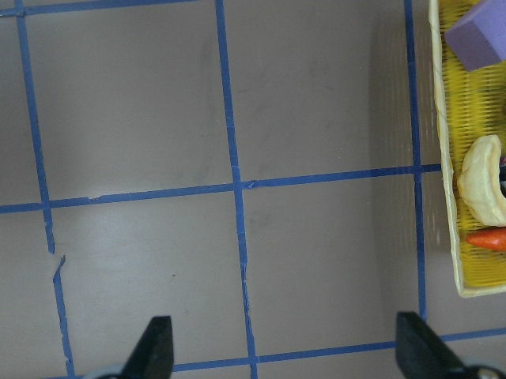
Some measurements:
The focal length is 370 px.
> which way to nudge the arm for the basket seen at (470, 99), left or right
I'd say right.
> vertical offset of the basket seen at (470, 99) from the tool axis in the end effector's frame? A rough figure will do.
Offset is 14 cm up.
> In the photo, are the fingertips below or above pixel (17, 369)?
The fingertips appear above pixel (17, 369) in the photo.
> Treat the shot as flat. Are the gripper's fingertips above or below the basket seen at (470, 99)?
In the shot, the gripper's fingertips are below the basket seen at (470, 99).
